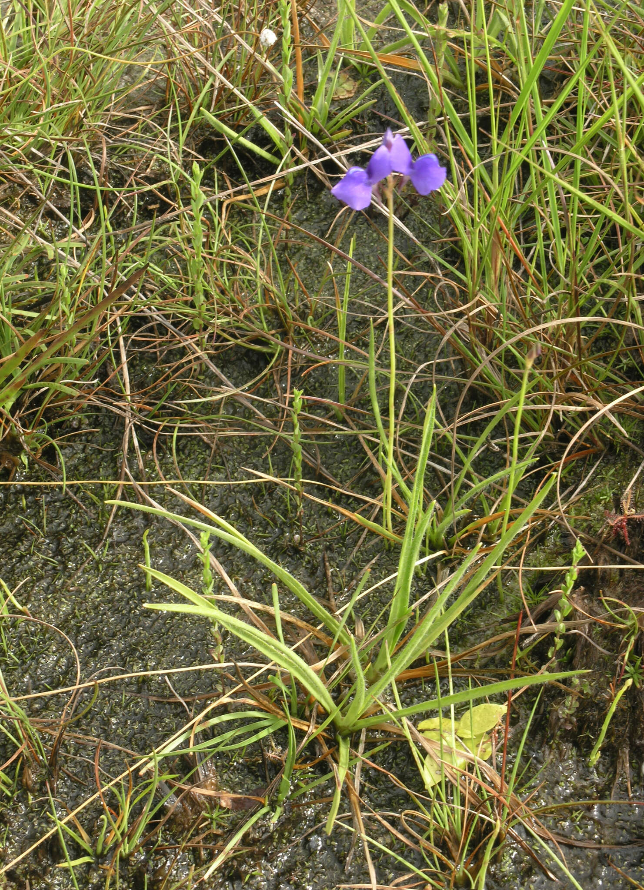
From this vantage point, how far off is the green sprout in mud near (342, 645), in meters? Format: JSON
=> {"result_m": 0.373}
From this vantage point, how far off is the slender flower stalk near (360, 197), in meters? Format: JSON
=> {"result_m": 0.304}
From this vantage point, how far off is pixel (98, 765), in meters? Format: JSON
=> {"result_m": 0.358}
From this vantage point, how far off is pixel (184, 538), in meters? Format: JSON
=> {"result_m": 0.414}
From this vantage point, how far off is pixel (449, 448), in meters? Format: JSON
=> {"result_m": 0.430}
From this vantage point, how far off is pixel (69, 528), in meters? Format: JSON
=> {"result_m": 0.413}
